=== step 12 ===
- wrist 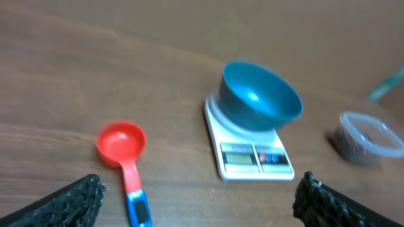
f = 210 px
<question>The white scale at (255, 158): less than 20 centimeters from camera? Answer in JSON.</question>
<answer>{"result": false}</answer>
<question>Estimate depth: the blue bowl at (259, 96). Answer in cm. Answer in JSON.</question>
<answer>{"result_cm": 47.1}</answer>
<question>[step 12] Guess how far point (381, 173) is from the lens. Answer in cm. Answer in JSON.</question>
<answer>{"result_cm": 51.6}</answer>
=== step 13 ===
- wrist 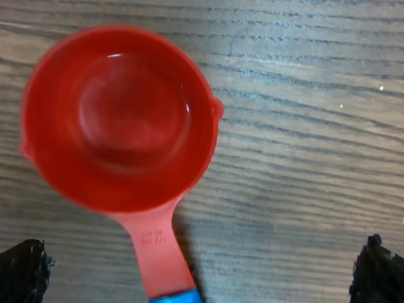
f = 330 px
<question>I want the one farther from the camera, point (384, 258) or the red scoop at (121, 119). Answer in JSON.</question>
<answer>{"result": "red scoop at (121, 119)"}</answer>
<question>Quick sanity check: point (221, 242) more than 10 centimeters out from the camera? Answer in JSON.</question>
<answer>{"result": true}</answer>
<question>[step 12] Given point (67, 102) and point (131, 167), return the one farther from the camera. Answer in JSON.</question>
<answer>{"result": "point (67, 102)"}</answer>
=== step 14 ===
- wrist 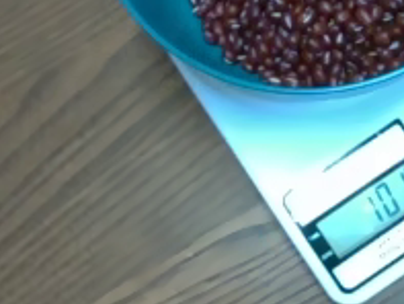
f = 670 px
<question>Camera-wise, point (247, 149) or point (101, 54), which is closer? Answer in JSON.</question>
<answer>{"result": "point (247, 149)"}</answer>
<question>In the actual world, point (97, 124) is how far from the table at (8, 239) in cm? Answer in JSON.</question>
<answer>{"result_cm": 7.2}</answer>
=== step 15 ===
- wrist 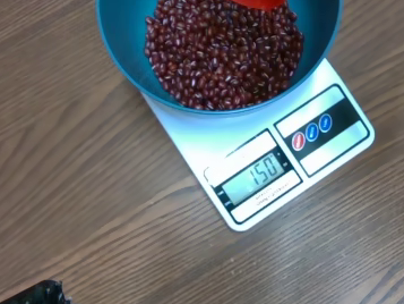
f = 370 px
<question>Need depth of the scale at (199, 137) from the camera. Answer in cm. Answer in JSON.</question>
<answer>{"result_cm": 31.7}</answer>
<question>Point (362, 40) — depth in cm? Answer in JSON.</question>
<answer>{"result_cm": 34.0}</answer>
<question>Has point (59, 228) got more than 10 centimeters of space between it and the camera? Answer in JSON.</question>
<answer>{"result": true}</answer>
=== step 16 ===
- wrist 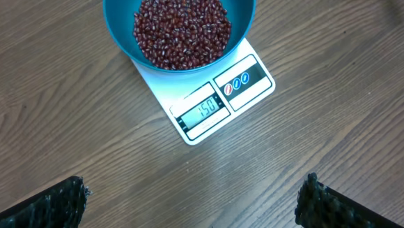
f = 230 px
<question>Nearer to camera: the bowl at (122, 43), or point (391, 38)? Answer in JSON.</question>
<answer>{"result": "bowl at (122, 43)"}</answer>
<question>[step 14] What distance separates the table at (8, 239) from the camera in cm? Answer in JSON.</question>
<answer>{"result_cm": 36.2}</answer>
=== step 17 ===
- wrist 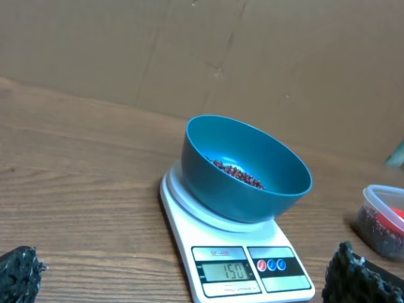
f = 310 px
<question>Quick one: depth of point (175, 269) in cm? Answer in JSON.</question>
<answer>{"result_cm": 31.0}</answer>
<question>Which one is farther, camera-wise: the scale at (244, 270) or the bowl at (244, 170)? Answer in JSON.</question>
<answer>{"result": "bowl"}</answer>
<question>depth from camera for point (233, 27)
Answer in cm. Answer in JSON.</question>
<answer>{"result_cm": 60.1}</answer>
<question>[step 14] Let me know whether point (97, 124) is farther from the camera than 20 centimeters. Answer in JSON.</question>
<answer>{"result": true}</answer>
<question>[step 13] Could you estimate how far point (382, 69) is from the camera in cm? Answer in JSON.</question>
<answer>{"result_cm": 13.8}</answer>
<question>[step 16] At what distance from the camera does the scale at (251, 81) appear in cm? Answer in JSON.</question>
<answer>{"result_cm": 31.9}</answer>
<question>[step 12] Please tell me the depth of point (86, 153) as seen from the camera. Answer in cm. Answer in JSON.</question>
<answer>{"result_cm": 28.4}</answer>
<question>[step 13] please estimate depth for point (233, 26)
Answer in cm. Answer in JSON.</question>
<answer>{"result_cm": 13.2}</answer>
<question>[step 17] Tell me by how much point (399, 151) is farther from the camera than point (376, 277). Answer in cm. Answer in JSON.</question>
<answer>{"result_cm": 91.6}</answer>
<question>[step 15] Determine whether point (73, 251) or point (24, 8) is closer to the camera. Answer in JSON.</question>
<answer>{"result": "point (73, 251)"}</answer>
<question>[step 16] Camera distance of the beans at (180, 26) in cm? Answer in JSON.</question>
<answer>{"result_cm": 28.8}</answer>
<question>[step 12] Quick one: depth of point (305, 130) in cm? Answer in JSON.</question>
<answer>{"result_cm": 53.1}</answer>
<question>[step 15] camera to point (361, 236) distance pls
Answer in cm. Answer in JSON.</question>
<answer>{"result_cm": 30.6}</answer>
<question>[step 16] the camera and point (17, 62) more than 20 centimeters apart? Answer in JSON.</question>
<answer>{"result": true}</answer>
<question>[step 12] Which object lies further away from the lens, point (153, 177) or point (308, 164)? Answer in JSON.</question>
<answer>{"result": "point (308, 164)"}</answer>
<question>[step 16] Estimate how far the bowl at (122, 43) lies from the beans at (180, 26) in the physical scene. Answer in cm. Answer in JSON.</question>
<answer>{"result_cm": 7.8}</answer>
